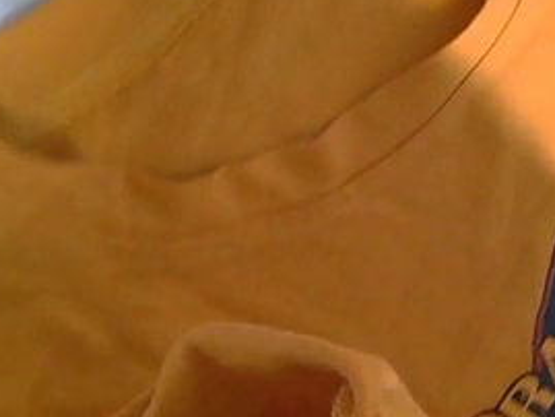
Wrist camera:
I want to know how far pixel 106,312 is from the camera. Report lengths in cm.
19.8 cm
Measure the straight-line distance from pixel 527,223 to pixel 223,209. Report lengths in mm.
102 mm
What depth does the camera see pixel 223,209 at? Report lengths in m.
0.202 m
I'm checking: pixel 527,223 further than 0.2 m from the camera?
yes
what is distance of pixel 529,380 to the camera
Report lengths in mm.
268 mm
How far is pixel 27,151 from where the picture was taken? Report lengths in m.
0.179 m
